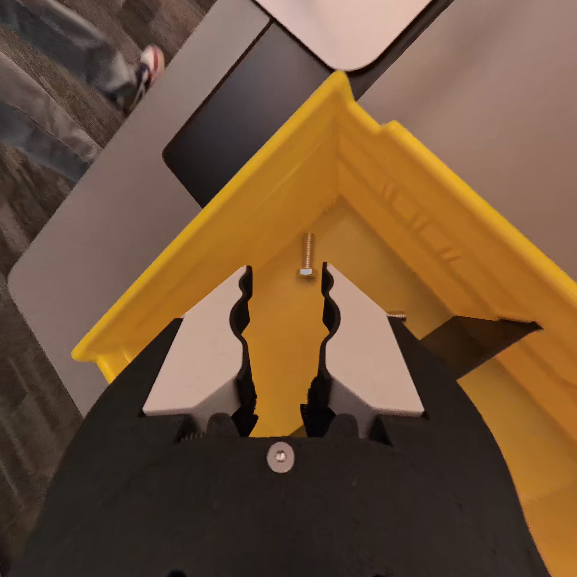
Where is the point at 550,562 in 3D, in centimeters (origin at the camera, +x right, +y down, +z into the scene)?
(15.6, 16.3, 14.4)

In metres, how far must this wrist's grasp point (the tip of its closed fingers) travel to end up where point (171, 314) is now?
0.096

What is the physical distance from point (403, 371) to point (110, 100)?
1.581 metres

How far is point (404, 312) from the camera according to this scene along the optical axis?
192 mm

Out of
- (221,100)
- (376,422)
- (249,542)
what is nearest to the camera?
(249,542)

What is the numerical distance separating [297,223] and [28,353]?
1951mm

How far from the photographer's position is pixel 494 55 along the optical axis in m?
0.179

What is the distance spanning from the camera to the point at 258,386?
226mm

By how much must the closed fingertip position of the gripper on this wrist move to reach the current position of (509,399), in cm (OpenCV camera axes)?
(16.1, 9.4, 2.2)

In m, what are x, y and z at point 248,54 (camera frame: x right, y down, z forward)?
(-0.038, -0.221, 0.229)

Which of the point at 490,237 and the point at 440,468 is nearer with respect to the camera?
the point at 440,468

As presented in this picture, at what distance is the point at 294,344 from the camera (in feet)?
0.710

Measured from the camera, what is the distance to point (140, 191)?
26.2 centimetres

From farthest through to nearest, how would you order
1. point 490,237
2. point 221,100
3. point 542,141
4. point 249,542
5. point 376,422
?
point 221,100, point 542,141, point 490,237, point 376,422, point 249,542

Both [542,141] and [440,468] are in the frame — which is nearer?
[440,468]

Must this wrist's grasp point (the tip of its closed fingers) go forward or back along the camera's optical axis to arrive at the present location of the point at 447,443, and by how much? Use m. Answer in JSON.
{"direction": "back", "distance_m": 0.097}

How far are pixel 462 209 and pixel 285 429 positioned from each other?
21.3cm

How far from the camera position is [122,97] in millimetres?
1058

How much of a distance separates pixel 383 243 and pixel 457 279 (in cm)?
6.6

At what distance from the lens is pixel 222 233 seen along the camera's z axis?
5.62 inches

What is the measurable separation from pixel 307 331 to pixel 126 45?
1.730 metres

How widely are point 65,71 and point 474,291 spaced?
80.99 inches

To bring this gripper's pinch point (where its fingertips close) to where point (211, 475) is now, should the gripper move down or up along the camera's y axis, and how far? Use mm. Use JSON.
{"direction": "down", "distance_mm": 51}

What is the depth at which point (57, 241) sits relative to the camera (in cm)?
29.2

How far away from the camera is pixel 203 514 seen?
43 mm

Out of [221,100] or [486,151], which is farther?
[221,100]

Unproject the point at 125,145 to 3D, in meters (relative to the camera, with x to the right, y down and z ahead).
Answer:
(-0.180, -0.158, 0.266)
